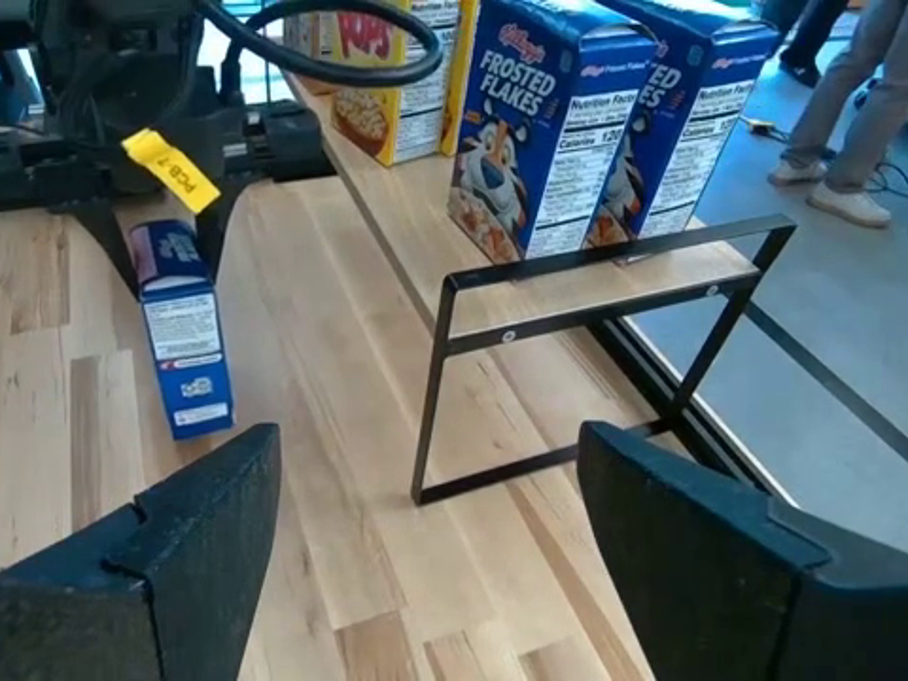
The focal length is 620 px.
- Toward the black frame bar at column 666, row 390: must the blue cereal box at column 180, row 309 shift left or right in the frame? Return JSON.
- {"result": "right"}
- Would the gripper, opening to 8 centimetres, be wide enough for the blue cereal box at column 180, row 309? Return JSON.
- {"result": true}
